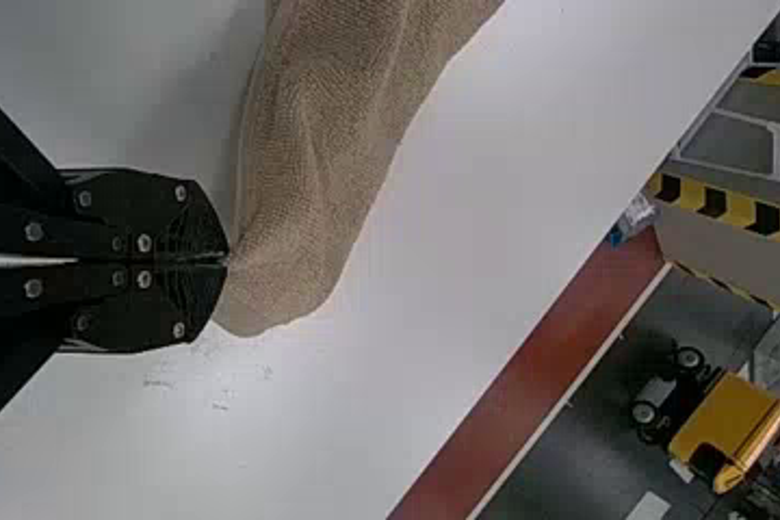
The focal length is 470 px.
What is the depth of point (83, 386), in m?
0.246
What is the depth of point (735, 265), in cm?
216.6
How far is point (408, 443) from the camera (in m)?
0.448
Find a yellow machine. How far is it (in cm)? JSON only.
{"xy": [703, 412], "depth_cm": 326.9}
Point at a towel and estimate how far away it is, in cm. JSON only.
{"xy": [356, 55], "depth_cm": 22.7}
